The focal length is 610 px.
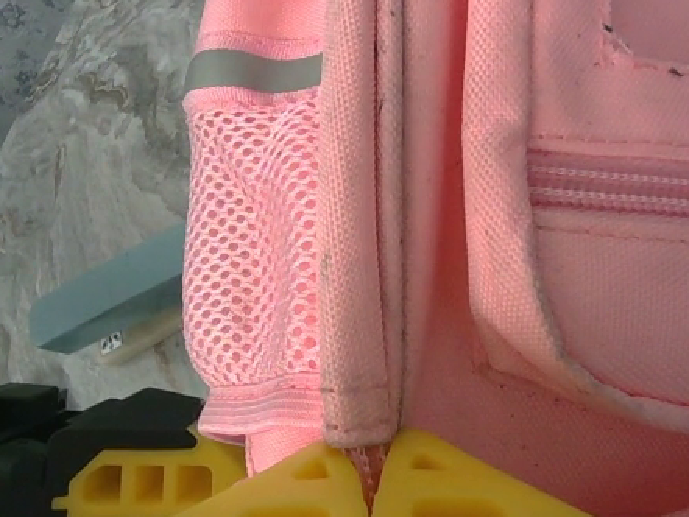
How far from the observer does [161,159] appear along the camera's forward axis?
1.505 feet

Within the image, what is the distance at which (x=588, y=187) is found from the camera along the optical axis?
4.15 inches

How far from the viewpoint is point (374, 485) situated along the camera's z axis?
0.08 m

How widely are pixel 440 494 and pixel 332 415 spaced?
1.9 centimetres

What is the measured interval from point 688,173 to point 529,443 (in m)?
0.06

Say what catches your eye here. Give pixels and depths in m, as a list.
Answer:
- bag (669, 66): 0.115 m

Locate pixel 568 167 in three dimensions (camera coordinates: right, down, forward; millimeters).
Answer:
(39, -16, 105)

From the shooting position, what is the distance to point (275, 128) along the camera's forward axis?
116 millimetres

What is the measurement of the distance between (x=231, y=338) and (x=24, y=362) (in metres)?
0.46

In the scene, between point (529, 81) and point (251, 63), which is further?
point (251, 63)

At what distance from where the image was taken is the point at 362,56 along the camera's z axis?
86mm

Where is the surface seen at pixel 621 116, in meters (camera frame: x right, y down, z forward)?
(0.050, -0.026, 0.109)

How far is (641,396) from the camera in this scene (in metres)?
0.11

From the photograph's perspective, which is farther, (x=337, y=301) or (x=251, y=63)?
(x=251, y=63)

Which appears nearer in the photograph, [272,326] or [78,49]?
[272,326]

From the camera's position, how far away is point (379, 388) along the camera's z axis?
0.09 meters

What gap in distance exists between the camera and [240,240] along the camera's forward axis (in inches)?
4.48

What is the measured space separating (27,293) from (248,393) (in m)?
0.48
